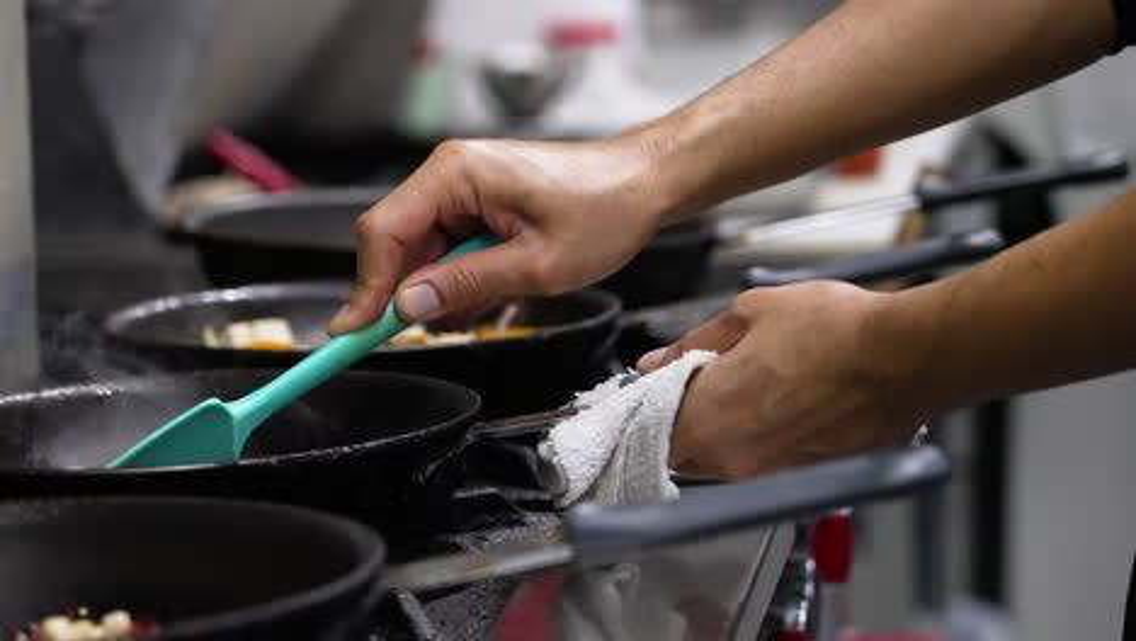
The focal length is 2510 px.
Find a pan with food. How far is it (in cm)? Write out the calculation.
Pixel: (503, 341)
Edge pixels: (117, 341), (998, 246)
Span in the image = sqrt((998 - 117)**2 + (341 - 246)**2) = 886 px
Actual span ~ 44.0 cm
Distance from the camera = focal length * actual span / span in the image = 2510 * 44.0 / 886 = 124.7 cm
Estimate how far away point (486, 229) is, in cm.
117.4
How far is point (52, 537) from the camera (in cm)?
93.5
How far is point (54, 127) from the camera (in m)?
1.68
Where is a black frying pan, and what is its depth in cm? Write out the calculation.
Pixel: (644, 278)
Edge pixels: (200, 248), (1125, 168)
Span in the image = sqrt((1125 - 200)**2 + (248 - 168)**2) = 928 px
Actual span ~ 53.3 cm
Distance from the camera = focal length * actual span / span in the image = 2510 * 53.3 / 928 = 144.2 cm
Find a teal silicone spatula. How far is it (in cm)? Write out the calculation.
Pixel: (260, 404)
Edge pixels: (110, 467), (493, 244)
Span in the image = sqrt((493 - 110)**2 + (467 - 244)**2) = 443 px
Actual span ~ 18.8 cm
Distance from the camera = focal length * actual span / span in the image = 2510 * 18.8 / 443 = 106.5 cm
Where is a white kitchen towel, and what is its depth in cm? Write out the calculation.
Pixel: (622, 438)
Edge pixels: (559, 503), (702, 353)
Span in the image = sqrt((702 - 559)**2 + (503 - 353)**2) = 207 px
Actual span ~ 8.8 cm
Distance from the camera = focal length * actual span / span in the image = 2510 * 8.8 / 207 = 106.7 cm
